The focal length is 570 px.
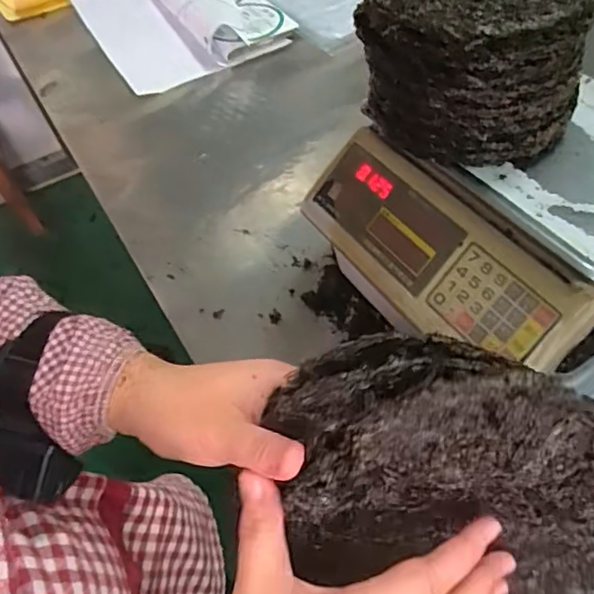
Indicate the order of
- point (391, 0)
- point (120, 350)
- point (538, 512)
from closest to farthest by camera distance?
point (538, 512) < point (120, 350) < point (391, 0)

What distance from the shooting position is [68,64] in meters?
1.28

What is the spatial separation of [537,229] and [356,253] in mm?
195

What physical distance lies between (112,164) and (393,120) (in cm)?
68.1

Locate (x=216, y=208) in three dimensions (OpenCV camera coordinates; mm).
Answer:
(-129, -150, 976)

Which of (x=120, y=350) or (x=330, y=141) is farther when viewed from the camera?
(x=330, y=141)

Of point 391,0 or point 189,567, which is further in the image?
point 189,567

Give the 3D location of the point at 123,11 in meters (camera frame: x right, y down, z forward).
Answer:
(-0.397, -0.670, 1.364)

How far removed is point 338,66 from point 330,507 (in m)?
1.03

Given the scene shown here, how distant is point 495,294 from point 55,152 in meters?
1.81

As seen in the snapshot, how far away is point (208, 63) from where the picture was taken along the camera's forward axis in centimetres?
118.6

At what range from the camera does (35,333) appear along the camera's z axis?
0.36 meters

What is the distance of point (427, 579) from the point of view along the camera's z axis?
0.27m

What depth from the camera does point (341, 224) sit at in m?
0.62

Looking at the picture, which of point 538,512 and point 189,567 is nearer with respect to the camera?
point 538,512

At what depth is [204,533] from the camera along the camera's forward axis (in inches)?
22.67

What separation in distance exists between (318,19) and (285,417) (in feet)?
3.96

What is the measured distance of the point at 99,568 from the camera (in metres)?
0.39

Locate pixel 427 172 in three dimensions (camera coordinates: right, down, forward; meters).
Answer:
(0.136, -0.128, 0.566)

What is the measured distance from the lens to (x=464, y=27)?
1.394ft

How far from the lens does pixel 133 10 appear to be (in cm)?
136.4

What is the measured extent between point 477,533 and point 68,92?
1.21 meters

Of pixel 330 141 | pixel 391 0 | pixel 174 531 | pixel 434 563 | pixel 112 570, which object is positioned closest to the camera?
pixel 434 563
